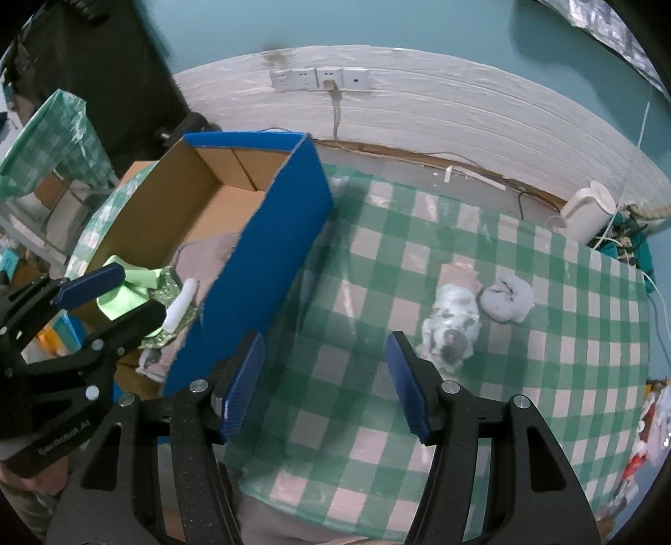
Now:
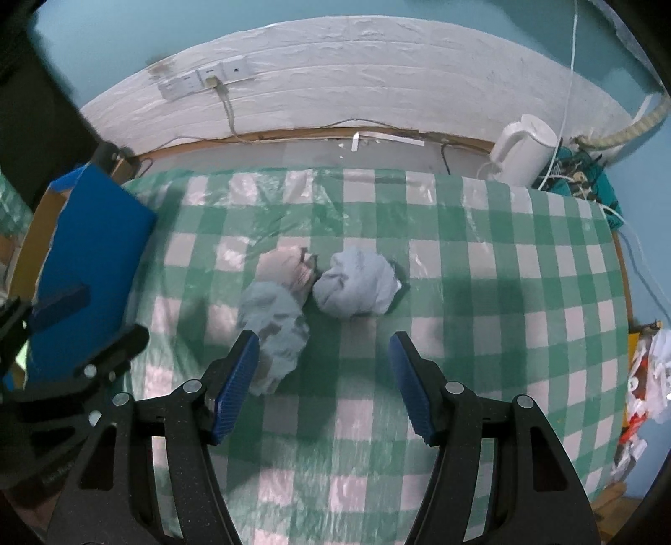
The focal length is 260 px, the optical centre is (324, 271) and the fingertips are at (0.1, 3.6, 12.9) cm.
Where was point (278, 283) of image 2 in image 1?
[468, 290]
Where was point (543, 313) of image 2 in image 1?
[597, 342]
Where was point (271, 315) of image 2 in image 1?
[468, 312]
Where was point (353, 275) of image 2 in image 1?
[521, 293]
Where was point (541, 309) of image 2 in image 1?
[597, 339]
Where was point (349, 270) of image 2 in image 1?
[519, 290]
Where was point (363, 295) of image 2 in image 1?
[520, 308]
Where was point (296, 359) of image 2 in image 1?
[473, 347]
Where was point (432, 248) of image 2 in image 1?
[544, 284]
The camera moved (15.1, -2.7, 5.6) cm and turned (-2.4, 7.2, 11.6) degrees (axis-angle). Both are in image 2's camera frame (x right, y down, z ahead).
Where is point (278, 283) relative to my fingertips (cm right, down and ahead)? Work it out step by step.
Match in image 1: (468, 290)
Lens distortion: too large to triangulate
Depth by eye ≈ 19.2 cm
Right of the camera = (x − centre x) × depth ÷ focal length = (278 − 324) × 19.2 ÷ 260 = -3.4 cm
Down from the camera = (y − centre y) × depth ÷ focal length = (283 − 271) × 19.2 ÷ 260 = 0.9 cm
From the fingertips = (right, down, depth) − fingertips = (-3.4, 0.9, 19.2) − (0.1, 3.6, 12.9) = (-3.5, -2.7, 6.3) cm
Between the fingers? no
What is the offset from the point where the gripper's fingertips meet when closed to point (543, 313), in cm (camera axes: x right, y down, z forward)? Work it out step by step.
Match in image 1: (597, 342)
Lens distortion: too large to triangulate
Depth by eye ≈ 18.7 cm
Right of the camera ≈ 21.8 cm
Down from the camera ≈ 4.2 cm
From the fingertips = (right, down, depth) − fingertips = (21.8, 4.2, 18.7) − (0.1, 3.6, 12.9) = (21.7, 0.6, 5.8) cm
Between the fingers? no
